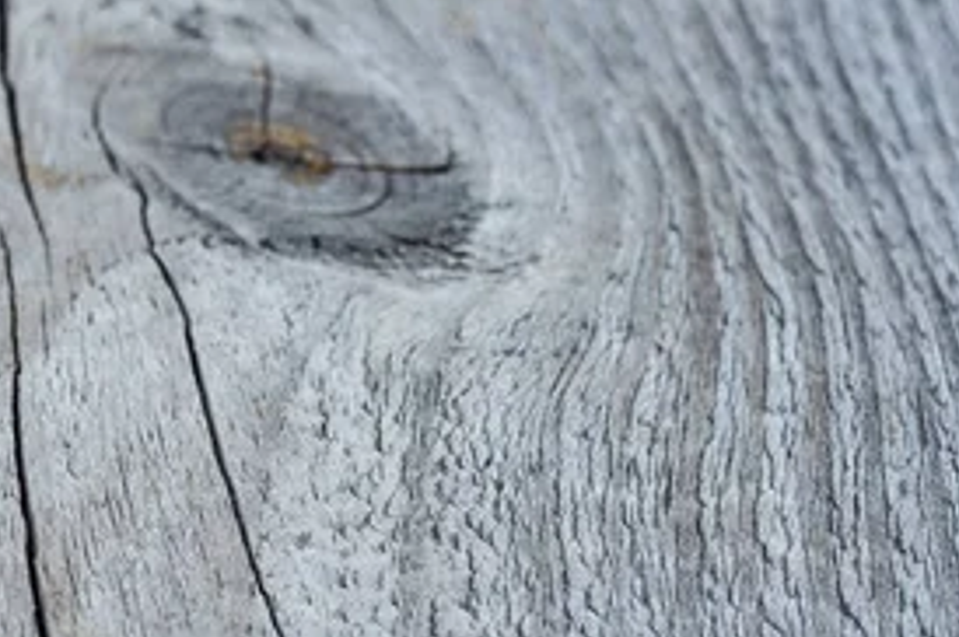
(1) What's the span of the knot in wood at (x=309, y=169) along its longest direction?
Solution: 1.2 inches.
(2) How far does the camera sit from the knot in wood at (x=309, y=169)?
Solution: 10.4 inches.
